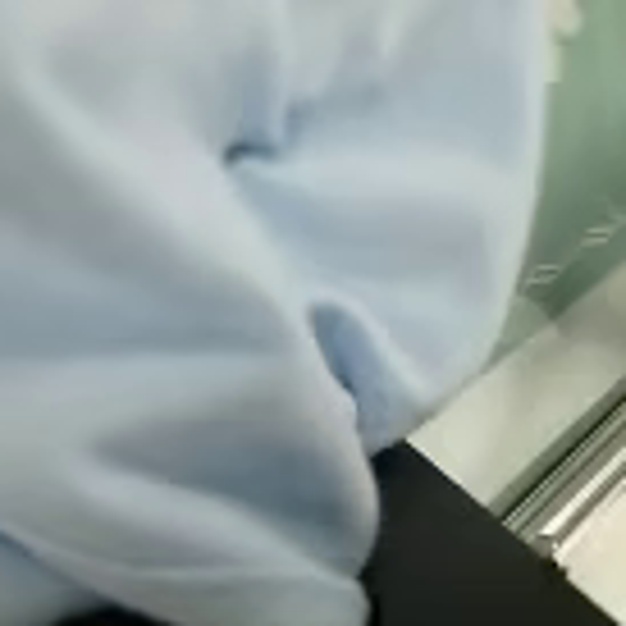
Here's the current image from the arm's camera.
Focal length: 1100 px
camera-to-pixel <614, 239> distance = 0.399 m
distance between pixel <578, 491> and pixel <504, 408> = 0.057 m
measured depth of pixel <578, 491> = 0.399 m
